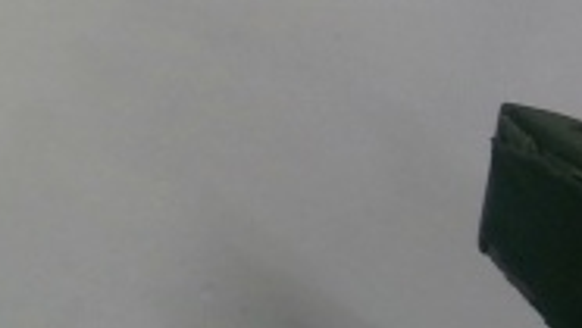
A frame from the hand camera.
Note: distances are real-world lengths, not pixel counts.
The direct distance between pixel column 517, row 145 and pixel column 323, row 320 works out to 72 mm.
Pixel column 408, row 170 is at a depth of 173 mm.
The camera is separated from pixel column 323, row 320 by 153 mm.
